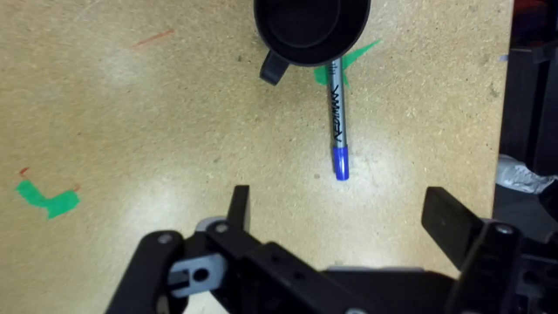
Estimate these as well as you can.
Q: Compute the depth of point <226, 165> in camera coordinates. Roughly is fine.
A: Roughly 40 centimeters.
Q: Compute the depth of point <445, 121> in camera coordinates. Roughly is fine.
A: Roughly 38 centimeters.
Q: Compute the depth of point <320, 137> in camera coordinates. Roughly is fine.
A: Roughly 39 centimeters.
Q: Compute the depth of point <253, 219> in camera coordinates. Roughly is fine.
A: Roughly 44 centimeters.
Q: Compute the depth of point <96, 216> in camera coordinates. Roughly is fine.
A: Roughly 44 centimeters.
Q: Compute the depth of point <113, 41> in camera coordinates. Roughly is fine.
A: Roughly 34 centimeters.
